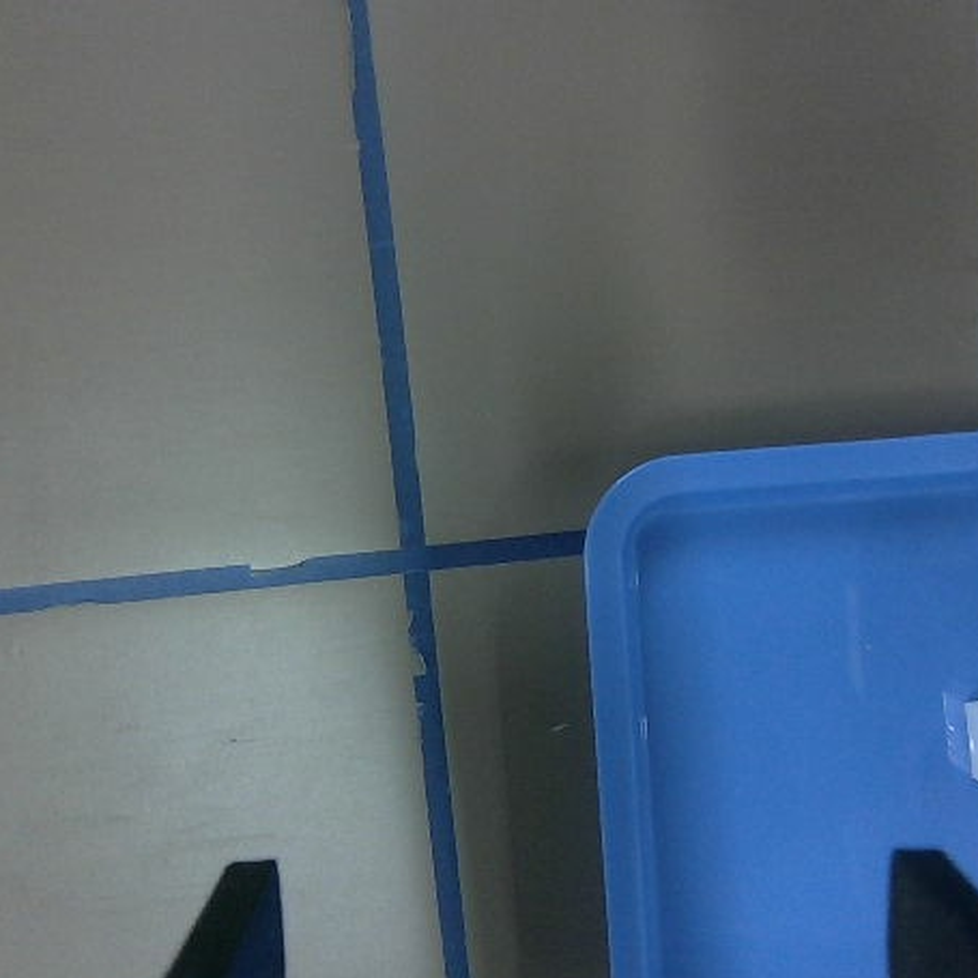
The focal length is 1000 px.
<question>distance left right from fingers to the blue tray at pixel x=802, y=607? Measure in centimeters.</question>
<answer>10.7 centimeters right</answer>
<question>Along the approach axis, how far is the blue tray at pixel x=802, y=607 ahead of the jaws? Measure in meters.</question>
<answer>roughly 0.240 meters</answer>
